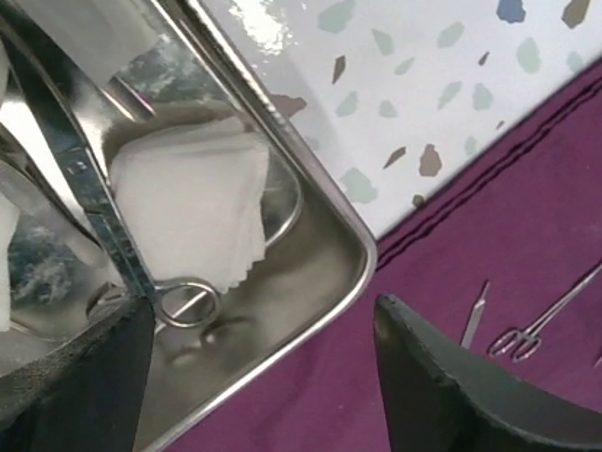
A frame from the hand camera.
In this photo, of the surface at 226,154 and the surface at 66,28, the one closer to the camera is the surface at 66,28.
Judging by eye, the surface at 508,400 is eight centimetres from the camera.
Checking the surface at 591,35 against the surface at 495,330, the one with less depth is the surface at 591,35.
Relative to the camera, the surface at 58,44 sits at a depth of fifteen centimetres.
A string stretched from the surface at 226,154 to the surface at 58,44 would measure six centimetres.
